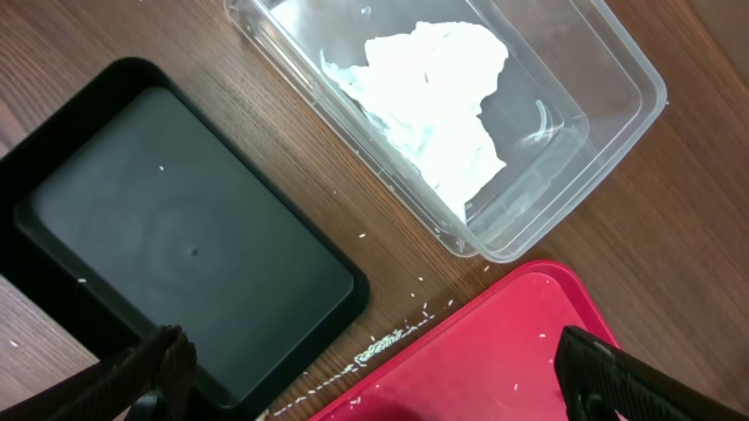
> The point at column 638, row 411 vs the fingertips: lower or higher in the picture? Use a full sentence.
The point at column 638, row 411 is lower in the picture.
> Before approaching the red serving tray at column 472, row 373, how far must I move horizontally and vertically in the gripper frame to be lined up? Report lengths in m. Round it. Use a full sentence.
The sideways and vertical offset from the gripper's axis to the red serving tray at column 472, row 373 is 0.09 m to the right and 0.23 m down.
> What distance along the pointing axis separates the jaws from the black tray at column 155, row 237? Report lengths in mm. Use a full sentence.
The fingertips would draw level with the black tray at column 155, row 237 after a forward move of 206 mm.
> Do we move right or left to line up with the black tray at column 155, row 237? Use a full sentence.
In this image, the black tray at column 155, row 237 sits on the gripper's left.
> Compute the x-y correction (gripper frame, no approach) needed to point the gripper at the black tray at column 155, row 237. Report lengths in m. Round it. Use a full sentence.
To line the gripper up with the black tray at column 155, row 237 in its own frame, it should move 0.19 m to the left and 0.09 m down.
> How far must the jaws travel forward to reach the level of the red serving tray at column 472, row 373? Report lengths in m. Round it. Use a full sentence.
In the gripper's forward direction, the gap from the tips to the red serving tray at column 472, row 373 measures 0.19 m.
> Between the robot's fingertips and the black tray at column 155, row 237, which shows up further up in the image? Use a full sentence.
In the image, the black tray at column 155, row 237 appears further up.
